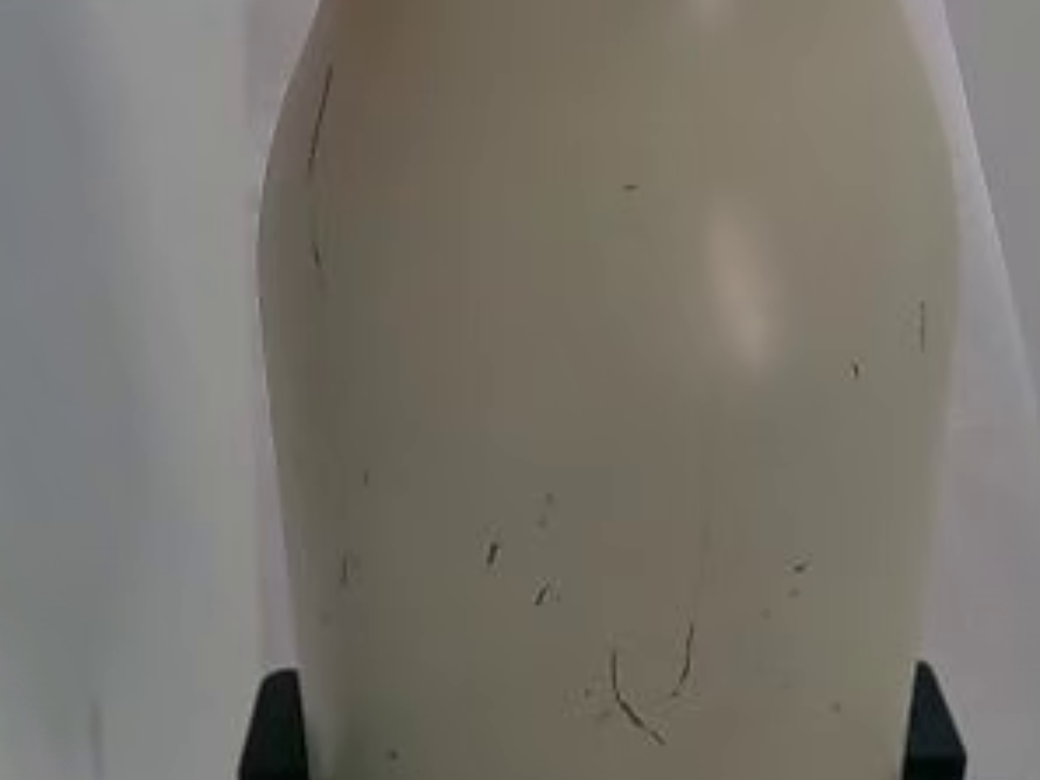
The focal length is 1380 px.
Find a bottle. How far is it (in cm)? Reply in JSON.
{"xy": [607, 215], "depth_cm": 11.2}
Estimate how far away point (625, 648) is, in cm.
12.7
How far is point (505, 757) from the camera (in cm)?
13.4
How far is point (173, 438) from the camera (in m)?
0.394
